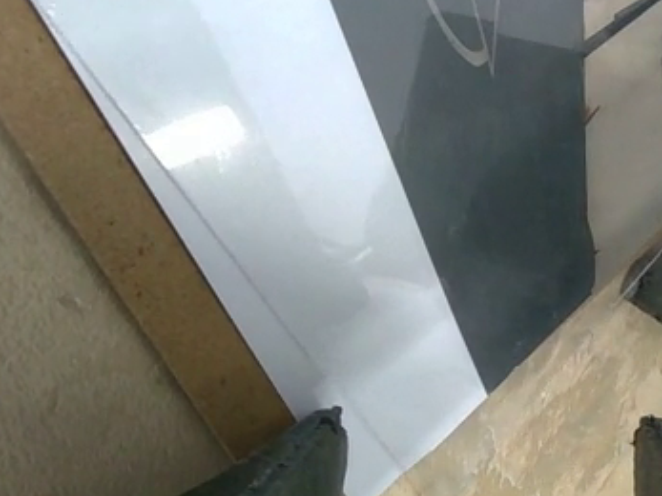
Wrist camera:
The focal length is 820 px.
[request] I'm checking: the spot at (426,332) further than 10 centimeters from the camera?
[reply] Yep
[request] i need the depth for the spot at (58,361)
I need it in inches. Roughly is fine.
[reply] About 5 inches
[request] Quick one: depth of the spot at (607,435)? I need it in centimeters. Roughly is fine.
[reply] About 22 centimeters
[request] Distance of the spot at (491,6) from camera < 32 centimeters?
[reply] Yep
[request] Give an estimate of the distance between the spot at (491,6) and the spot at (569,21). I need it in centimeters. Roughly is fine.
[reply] About 2 centimeters
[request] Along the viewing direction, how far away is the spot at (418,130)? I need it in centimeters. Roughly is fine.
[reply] About 14 centimeters
